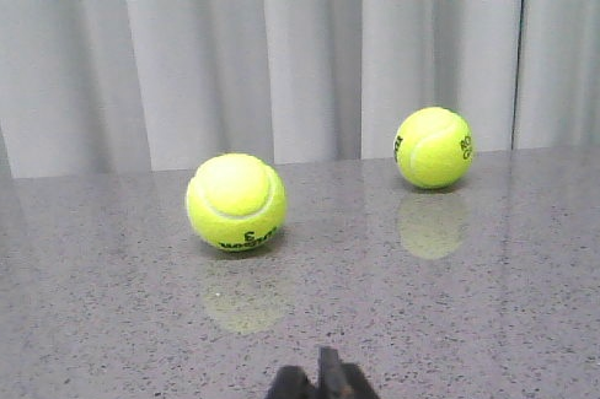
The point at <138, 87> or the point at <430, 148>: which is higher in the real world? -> The point at <138, 87>.
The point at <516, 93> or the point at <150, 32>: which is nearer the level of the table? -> The point at <516, 93>.
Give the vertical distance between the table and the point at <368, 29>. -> About 5.0 inches.
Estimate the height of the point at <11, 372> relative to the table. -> About 0.0 inches.
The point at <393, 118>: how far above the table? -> About 1.5 inches.
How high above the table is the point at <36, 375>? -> About 0.0 inches.
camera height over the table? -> About 6.3 inches.
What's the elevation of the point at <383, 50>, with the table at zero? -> About 4.2 inches.
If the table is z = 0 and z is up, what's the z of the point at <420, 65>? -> About 3.4 inches.
